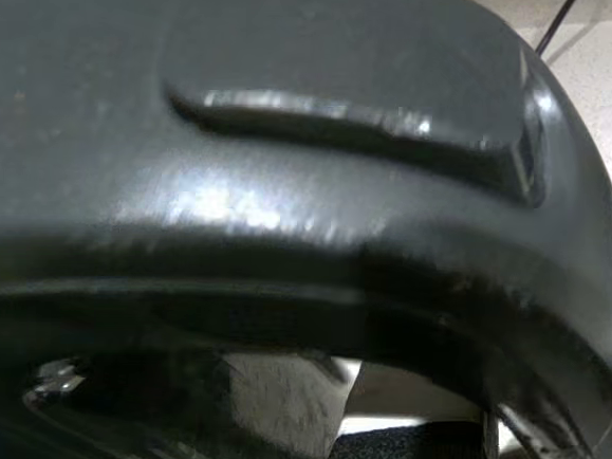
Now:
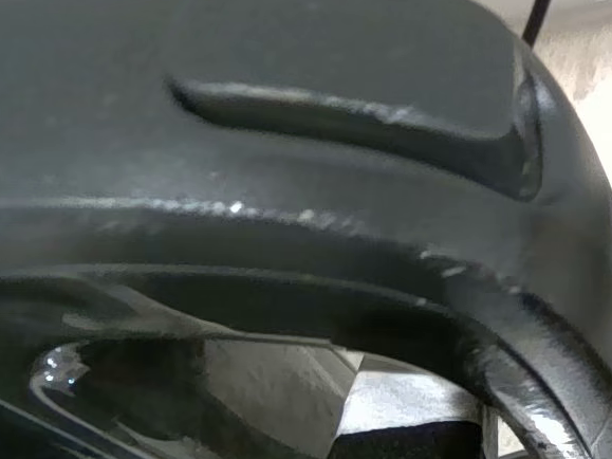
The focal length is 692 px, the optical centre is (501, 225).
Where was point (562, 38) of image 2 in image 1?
out of view
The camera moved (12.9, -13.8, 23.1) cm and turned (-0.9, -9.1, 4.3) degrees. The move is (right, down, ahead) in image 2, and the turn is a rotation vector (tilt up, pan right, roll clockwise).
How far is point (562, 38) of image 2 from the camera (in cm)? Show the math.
Match in image 1: out of view, so can't triangulate
Depth by eye ≈ 37.5 cm
